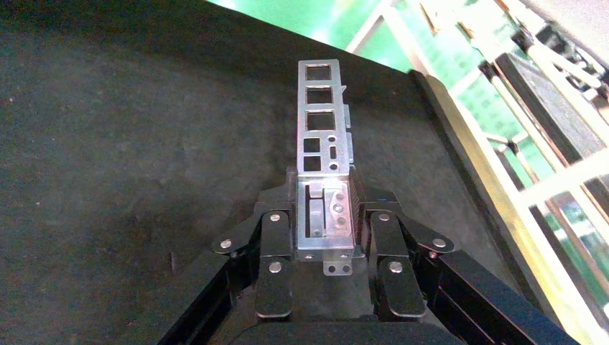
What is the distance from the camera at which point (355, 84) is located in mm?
321

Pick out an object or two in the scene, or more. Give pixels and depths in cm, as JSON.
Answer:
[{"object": "felt floor", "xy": [108, 143], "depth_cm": 17.0}]

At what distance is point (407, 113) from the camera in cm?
34.5

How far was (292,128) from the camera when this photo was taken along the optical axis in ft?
0.807

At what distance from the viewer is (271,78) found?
0.262 m

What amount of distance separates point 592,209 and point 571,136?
25.3 centimetres

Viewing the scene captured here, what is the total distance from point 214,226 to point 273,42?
190 mm

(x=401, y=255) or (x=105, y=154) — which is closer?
(x=401, y=255)

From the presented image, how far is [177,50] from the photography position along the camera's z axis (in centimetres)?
22.7

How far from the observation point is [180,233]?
166mm

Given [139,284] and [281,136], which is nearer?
[139,284]

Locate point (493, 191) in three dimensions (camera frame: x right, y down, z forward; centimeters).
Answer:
(20.5, 1.7, 33.9)

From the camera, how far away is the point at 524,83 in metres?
1.009

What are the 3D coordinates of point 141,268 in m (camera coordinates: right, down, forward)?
(-0.079, 0.044, 0.150)

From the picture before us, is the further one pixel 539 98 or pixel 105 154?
pixel 539 98

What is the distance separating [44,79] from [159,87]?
0.059 metres

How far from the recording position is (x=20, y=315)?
12.3 centimetres

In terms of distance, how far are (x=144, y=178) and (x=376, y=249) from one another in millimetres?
132
